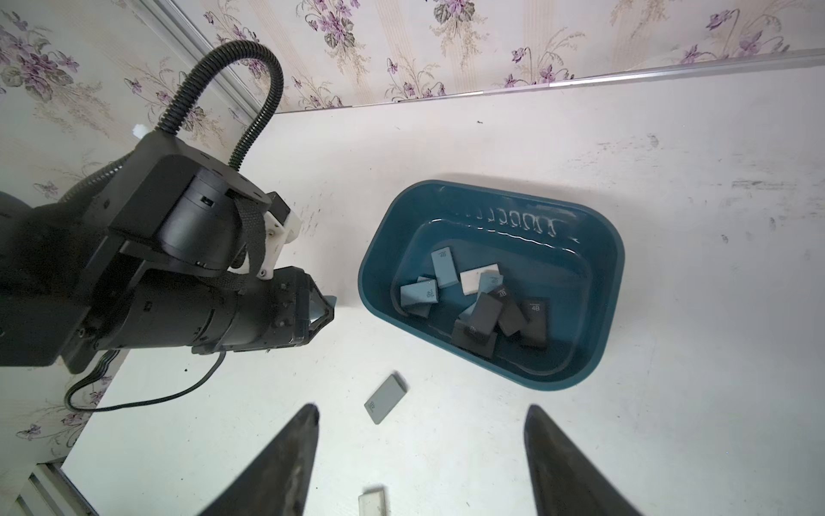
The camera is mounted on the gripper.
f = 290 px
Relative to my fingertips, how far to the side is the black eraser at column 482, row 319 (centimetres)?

6.6 cm right

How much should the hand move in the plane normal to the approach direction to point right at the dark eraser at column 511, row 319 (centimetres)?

9.5 cm right; 9.6 cm down

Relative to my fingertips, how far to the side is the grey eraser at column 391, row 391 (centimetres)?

2.9 cm left

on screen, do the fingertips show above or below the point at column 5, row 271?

Below

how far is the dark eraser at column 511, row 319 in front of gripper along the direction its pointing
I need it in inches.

6.8 in

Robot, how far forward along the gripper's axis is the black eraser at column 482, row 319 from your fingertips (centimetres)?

17.1 cm

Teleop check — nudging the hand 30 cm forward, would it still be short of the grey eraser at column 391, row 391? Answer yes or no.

No

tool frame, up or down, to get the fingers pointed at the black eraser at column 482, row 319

Down

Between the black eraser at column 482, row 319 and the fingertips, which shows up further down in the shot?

The fingertips

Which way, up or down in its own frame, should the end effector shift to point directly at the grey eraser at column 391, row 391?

Down

